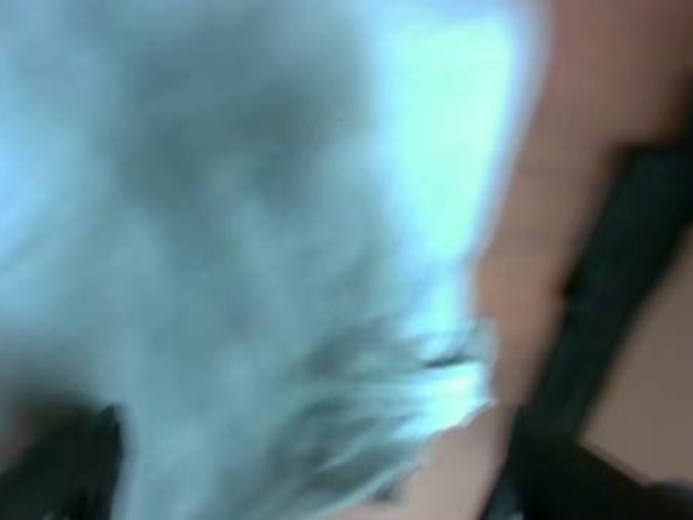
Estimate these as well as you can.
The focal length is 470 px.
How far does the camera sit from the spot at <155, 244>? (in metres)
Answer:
About 0.122 metres.
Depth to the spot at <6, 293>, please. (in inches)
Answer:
About 4.0 inches.
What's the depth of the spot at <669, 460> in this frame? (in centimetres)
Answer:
About 57.0 centimetres.
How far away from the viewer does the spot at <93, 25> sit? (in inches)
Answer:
About 3.9 inches.
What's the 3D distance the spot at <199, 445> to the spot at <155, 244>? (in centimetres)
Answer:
About 7.1 centimetres.
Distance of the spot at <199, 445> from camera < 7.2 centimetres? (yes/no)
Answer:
No.
